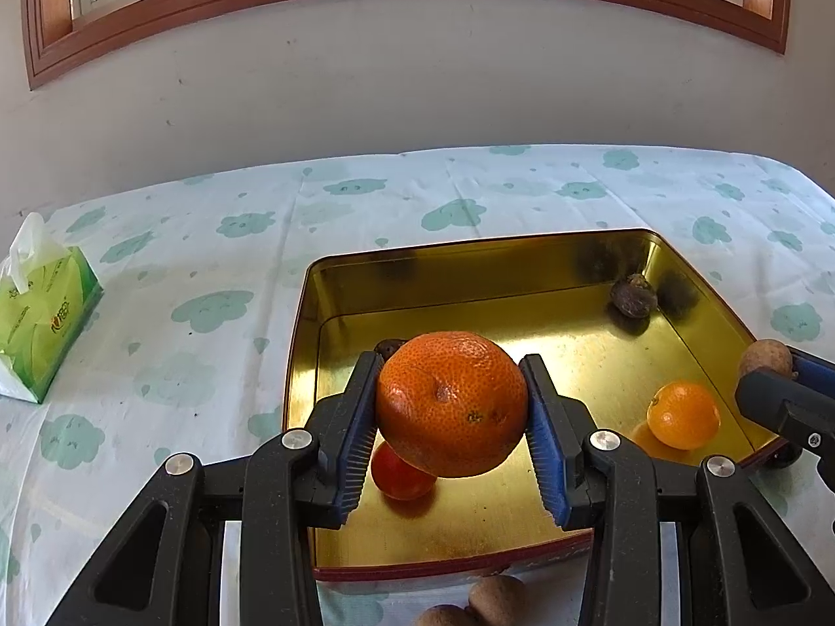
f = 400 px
estimated width of the mandarin seen at [450, 403]: 4 cm.
the gold tin seen at [697, 287] observed depth: 22 cm.
depth at the mandarin seen at [450, 403]: 9 cm.
